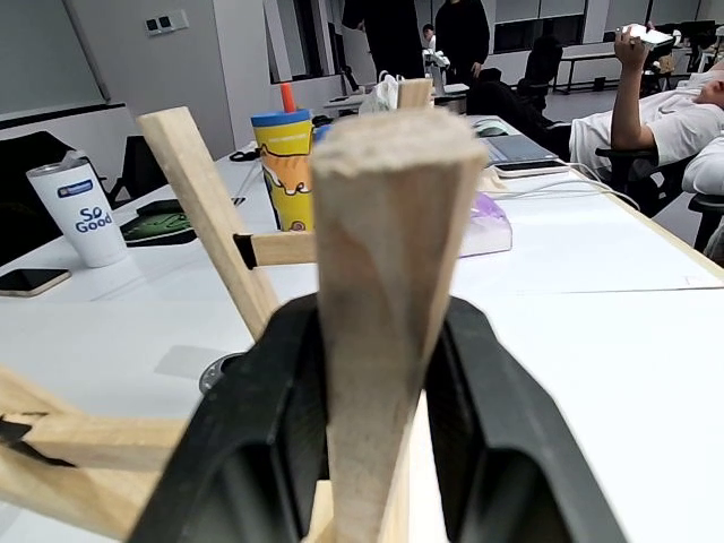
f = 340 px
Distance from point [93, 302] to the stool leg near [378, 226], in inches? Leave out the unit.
23.6

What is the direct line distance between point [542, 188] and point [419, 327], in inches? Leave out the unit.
28.9

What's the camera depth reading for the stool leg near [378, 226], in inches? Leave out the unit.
2.3

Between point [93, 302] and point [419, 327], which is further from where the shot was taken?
point [93, 302]

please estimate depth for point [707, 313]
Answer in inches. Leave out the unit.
13.1

